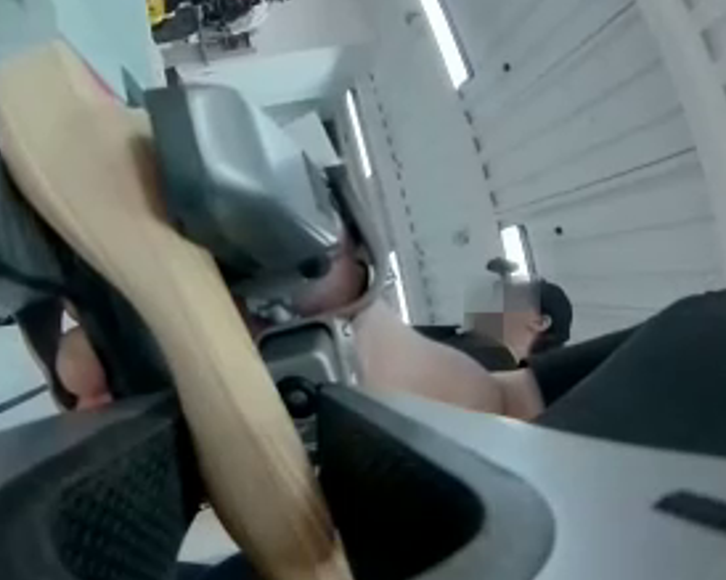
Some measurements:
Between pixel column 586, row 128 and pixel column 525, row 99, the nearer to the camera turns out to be pixel column 586, row 128.
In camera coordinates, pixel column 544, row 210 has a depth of 279 centimeters.
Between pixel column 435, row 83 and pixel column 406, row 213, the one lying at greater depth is pixel column 406, row 213.
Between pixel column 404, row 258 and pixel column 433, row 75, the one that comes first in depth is pixel column 433, row 75.
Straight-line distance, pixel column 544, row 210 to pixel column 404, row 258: 254 centimeters.
